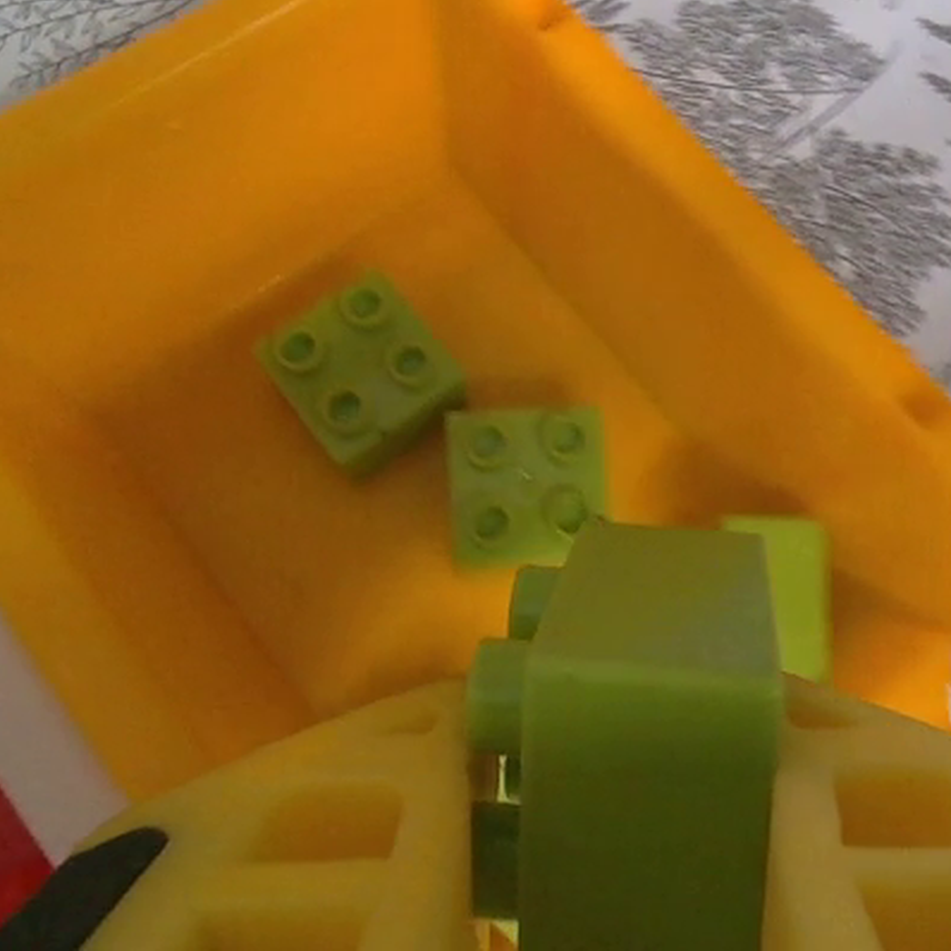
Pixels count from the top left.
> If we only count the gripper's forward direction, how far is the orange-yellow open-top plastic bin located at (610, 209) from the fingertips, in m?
approximately 0.097 m
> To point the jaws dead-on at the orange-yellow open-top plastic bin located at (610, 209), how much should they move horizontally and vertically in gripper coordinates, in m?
0.001 m right, 0.026 m up
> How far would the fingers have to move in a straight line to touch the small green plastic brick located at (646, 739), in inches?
approximately 1.1 in
